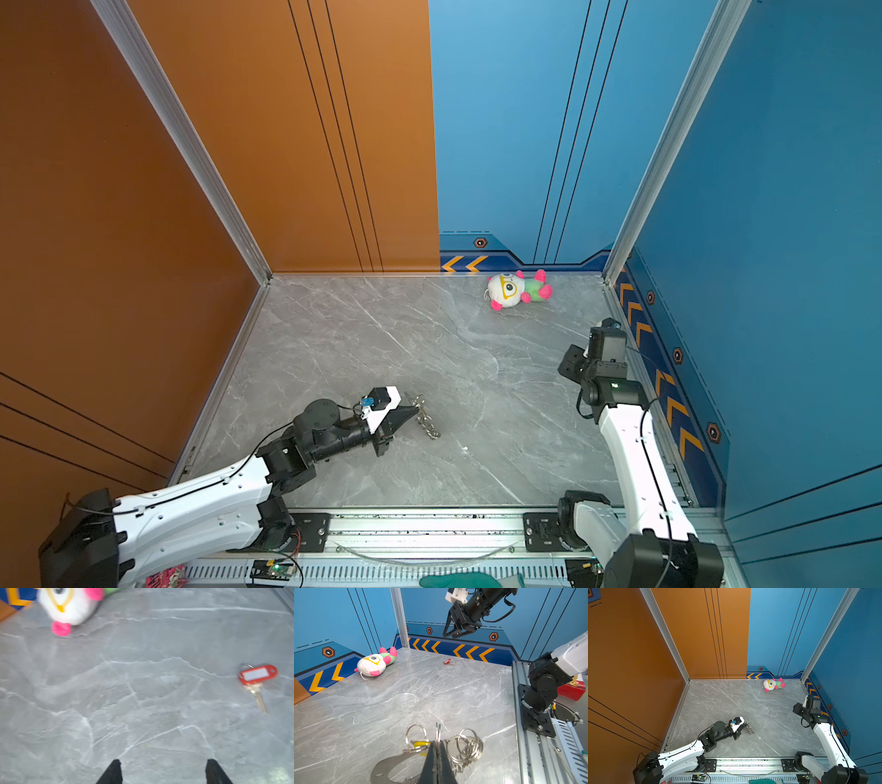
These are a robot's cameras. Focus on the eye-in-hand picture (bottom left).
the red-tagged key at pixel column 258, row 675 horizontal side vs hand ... Right.
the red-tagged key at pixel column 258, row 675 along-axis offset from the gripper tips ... 6 inches.
